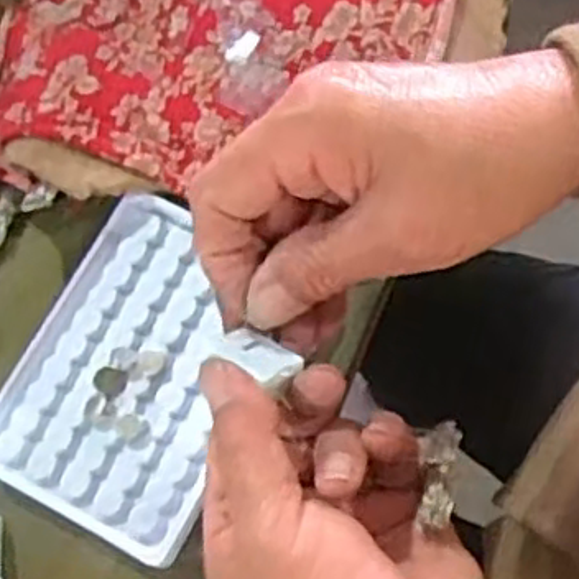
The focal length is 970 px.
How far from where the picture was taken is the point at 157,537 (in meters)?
0.383

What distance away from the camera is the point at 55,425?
402mm

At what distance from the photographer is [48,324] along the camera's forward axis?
41.7 cm

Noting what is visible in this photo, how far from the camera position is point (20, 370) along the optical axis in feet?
1.356

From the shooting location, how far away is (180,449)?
391 mm

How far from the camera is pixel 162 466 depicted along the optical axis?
1.281 feet

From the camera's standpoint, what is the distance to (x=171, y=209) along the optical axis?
422mm

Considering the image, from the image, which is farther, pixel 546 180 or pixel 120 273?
pixel 120 273

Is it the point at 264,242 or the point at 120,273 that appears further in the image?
the point at 120,273

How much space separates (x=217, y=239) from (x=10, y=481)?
160mm

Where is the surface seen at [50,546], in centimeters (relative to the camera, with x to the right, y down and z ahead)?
(-9.5, 10.4, 40.5)

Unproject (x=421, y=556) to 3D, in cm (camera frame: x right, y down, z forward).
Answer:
(4.1, 8.3, 29.5)

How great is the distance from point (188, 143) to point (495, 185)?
183 mm

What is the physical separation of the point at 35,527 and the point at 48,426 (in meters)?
0.043

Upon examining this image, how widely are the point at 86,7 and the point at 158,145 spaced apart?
0.079m

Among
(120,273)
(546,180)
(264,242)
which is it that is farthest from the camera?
(120,273)

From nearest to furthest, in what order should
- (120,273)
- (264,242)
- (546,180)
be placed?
(546,180), (264,242), (120,273)

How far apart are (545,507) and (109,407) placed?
0.615 feet

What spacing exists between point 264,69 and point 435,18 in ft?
0.254

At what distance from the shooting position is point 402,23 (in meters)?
0.427

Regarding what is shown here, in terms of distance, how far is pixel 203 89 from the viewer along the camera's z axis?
436 millimetres

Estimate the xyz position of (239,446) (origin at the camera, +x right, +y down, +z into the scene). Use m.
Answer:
(-0.014, 0.046, 0.287)

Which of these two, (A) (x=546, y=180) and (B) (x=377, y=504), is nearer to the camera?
(A) (x=546, y=180)
